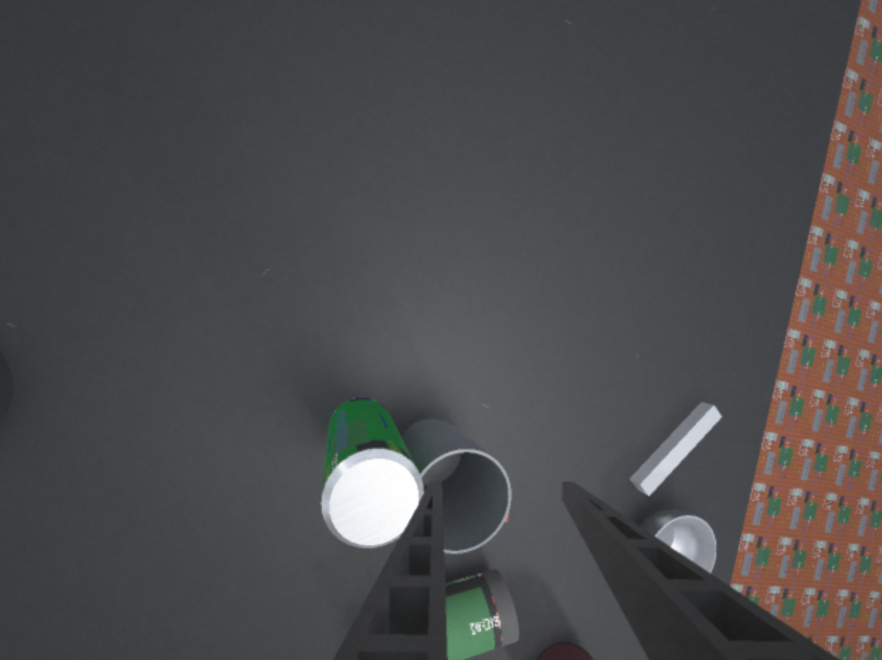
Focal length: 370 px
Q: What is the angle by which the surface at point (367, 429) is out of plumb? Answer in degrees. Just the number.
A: 0
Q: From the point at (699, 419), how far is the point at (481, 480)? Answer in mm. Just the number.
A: 259
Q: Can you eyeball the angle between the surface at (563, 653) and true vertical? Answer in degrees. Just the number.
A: 0
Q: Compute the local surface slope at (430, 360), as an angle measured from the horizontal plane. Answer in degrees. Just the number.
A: 0
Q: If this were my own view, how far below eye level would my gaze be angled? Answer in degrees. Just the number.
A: 74
